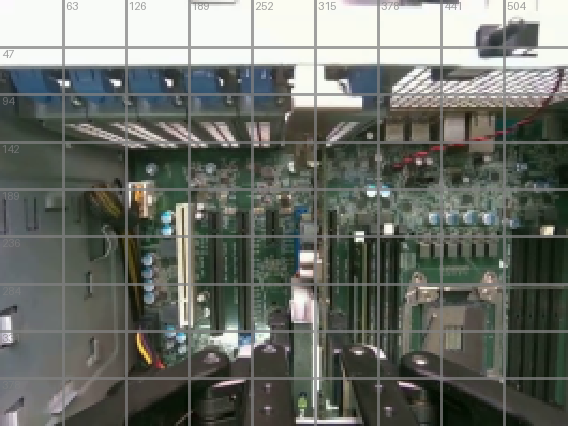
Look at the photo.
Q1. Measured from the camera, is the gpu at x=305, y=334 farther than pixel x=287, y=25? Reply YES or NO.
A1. YES

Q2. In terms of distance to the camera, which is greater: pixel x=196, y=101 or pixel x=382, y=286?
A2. pixel x=382, y=286

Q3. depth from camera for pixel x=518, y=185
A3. 25.9 centimeters

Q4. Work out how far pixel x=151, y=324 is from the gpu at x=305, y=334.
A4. 14.9 centimeters

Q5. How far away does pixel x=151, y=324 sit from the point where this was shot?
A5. 23.7 centimeters

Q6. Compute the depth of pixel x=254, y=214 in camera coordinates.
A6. 25.2 centimeters

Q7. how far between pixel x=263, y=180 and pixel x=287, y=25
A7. 15.5 centimeters

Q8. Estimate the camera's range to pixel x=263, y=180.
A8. 25.1 centimeters

